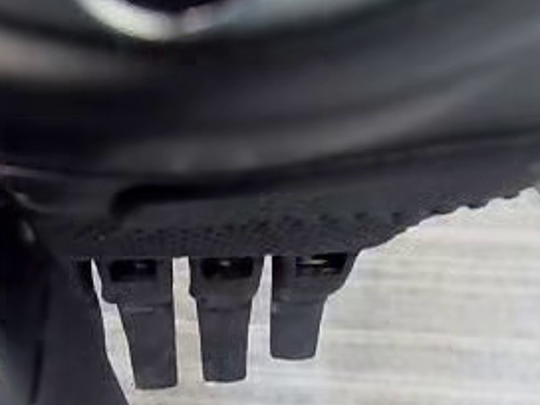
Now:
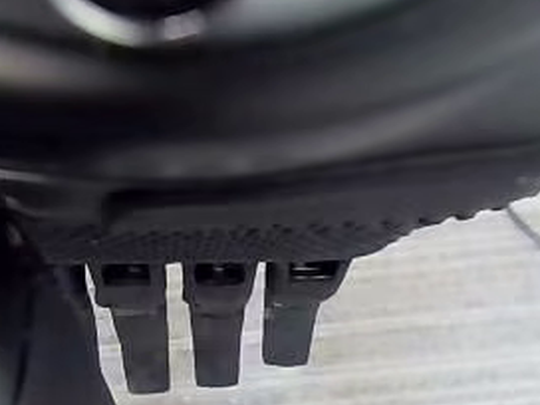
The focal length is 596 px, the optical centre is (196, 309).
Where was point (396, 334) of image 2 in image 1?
[434, 353]
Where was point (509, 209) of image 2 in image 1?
out of view
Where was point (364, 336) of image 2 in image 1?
[400, 349]
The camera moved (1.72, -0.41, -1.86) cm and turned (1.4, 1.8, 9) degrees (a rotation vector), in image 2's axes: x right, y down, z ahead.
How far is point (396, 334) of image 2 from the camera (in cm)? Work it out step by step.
Same point in image 1: (434, 353)
Lens distortion: small
Corrected for the turn = (434, 353) rotated by (-1.4, -1.8, -9) degrees = (418, 331)
Parallax in x = 418 − 396 = 22 px
Pixels from centre = 418 − 196 = 222 px
Depth = (focal length × move right − pixels from centre × move ahead) ÷ parallax = (596 × 1.72 − 222 × (-1.86)) ÷ 22 = (1025.12 − (-412.92)) ÷ 22 = 1438.04 ÷ 22 = 65.4 cm
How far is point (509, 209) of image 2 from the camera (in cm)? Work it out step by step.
Same point in image 1: out of view, so can't triangulate
Depth ≈ 65.3 cm
